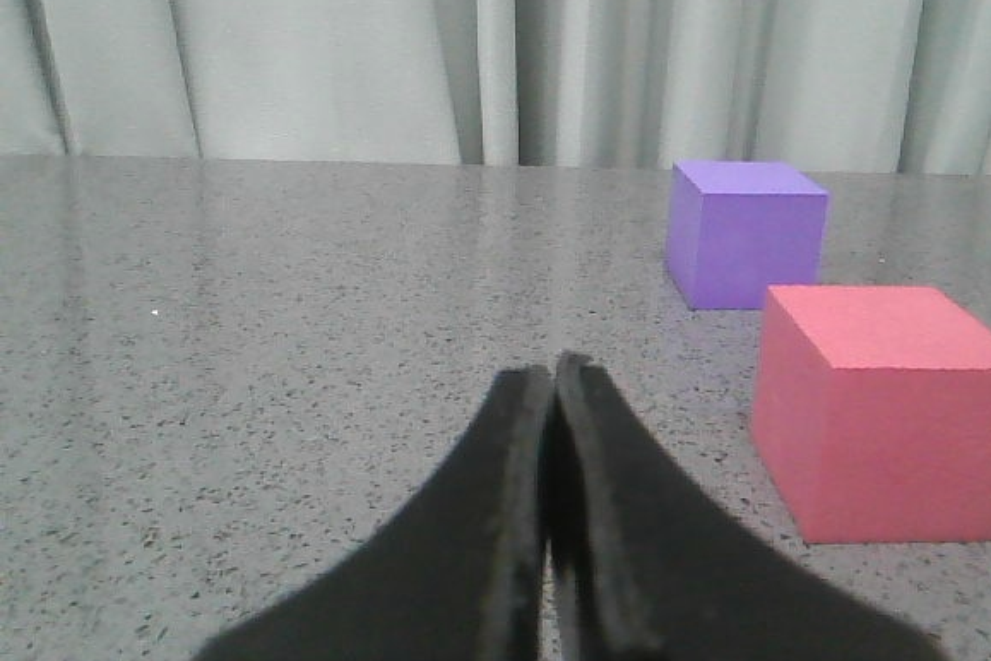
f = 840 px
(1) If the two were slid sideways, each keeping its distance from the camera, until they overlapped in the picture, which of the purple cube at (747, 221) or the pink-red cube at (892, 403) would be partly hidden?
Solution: the purple cube
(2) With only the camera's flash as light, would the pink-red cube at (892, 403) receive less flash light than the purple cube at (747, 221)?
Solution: no
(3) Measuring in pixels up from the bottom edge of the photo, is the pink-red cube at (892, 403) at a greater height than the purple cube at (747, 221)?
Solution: no
